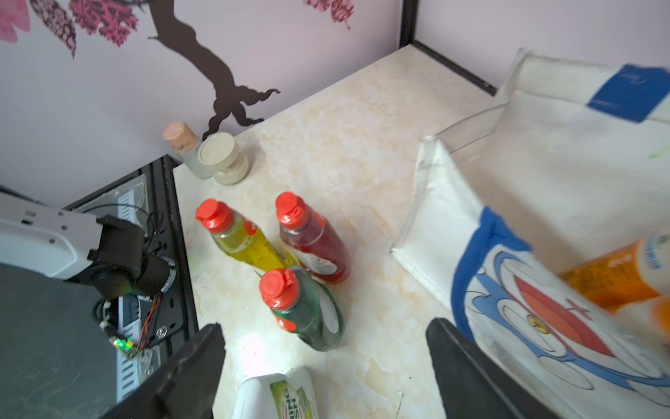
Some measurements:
<question>Which sideways direction, as seen in the image, moves the gripper away from the dark green bottle at pixel (298,300)?
1. right 2. left</question>
<answer>1.</answer>
<question>To land on the round red cap at pixel (291,208), should the dark green bottle at pixel (298,300) move up or down on screen?
1. down 2. up</question>
<answer>2.</answer>
<question>Is the round red cap at pixel (291,208) to the left or right of the gripper in the image?
1. right 2. left</question>
<answer>2.</answer>
<question>Estimate from the photo: is the yellow-green bottle at pixel (238,237) within 0.1 m of the gripper's fingertips in a straight line?
1. No 2. Yes</question>
<answer>1.</answer>
